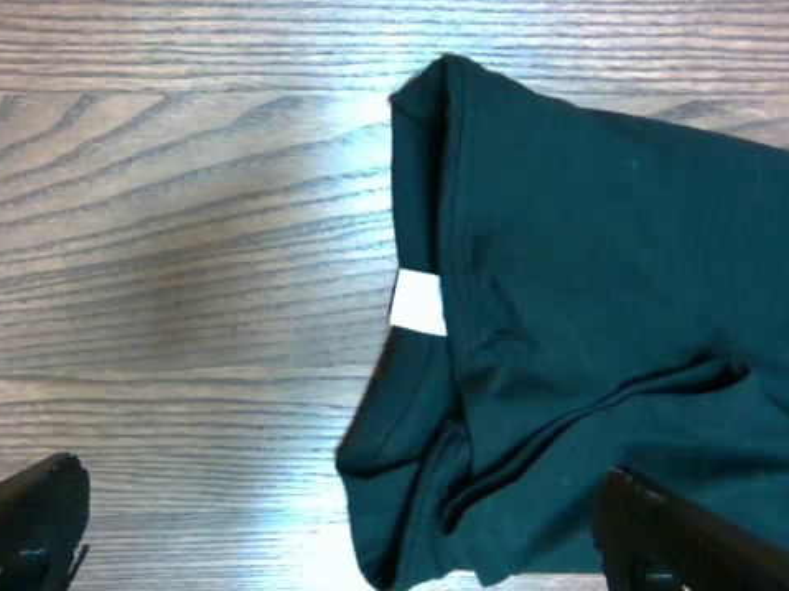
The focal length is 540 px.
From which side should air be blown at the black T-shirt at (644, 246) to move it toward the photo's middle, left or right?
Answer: Right
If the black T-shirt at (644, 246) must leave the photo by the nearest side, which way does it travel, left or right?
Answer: Right
